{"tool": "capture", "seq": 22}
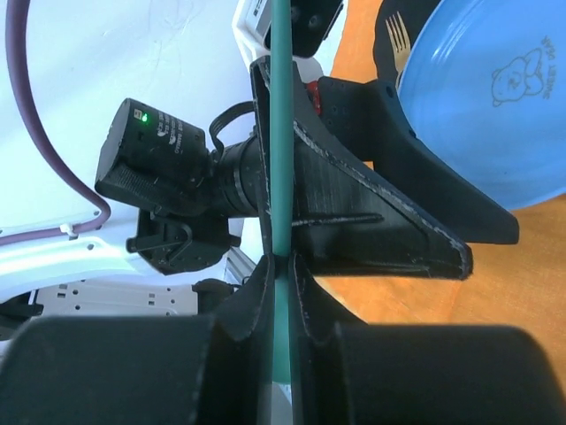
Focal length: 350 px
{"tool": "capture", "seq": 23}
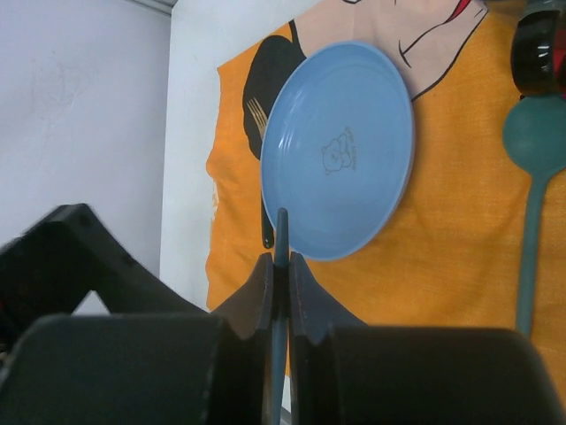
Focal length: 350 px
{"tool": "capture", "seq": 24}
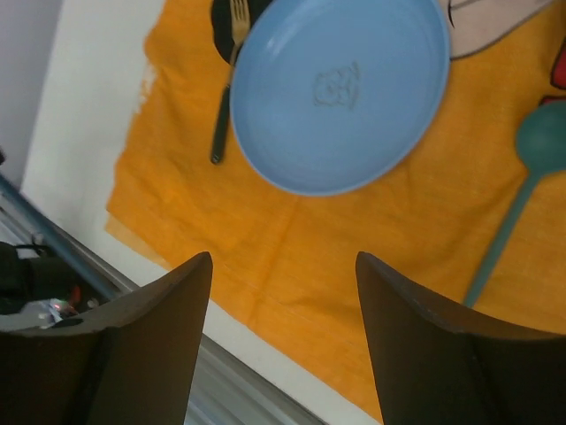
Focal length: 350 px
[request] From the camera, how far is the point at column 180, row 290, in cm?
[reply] 10.7 centimetres
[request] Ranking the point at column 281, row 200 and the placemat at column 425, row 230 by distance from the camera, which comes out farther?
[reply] the point at column 281, row 200
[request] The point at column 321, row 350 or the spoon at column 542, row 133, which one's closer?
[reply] the spoon at column 542, row 133
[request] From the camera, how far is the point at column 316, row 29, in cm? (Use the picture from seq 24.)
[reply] 32.9 centimetres
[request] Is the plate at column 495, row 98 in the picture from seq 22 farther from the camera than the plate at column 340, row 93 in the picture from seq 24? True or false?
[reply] false
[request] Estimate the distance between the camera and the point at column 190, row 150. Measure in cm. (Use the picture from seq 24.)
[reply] 40.9 centimetres
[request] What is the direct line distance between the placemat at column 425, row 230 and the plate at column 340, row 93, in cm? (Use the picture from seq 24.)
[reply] 14.3 centimetres
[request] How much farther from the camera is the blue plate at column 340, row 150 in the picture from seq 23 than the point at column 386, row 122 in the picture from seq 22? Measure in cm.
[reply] 13.2 centimetres
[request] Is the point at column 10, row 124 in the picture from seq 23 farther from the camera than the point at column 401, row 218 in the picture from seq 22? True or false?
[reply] true
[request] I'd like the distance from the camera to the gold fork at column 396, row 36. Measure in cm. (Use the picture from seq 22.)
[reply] 37.9 centimetres
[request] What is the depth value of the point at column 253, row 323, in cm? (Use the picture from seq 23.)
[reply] 7.5 centimetres
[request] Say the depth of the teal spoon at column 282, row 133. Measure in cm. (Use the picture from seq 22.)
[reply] 12.4 centimetres
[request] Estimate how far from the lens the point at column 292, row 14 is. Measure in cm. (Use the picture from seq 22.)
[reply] 18.7 centimetres
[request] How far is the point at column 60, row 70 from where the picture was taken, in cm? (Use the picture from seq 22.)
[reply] 65.1 centimetres
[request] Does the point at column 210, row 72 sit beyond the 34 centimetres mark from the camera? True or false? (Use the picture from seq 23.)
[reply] true
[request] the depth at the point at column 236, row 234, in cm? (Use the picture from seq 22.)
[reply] 84.8 centimetres
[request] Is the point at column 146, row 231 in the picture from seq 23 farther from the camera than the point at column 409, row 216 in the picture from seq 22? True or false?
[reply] true
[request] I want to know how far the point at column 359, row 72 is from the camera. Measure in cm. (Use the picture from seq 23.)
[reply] 31.2 centimetres
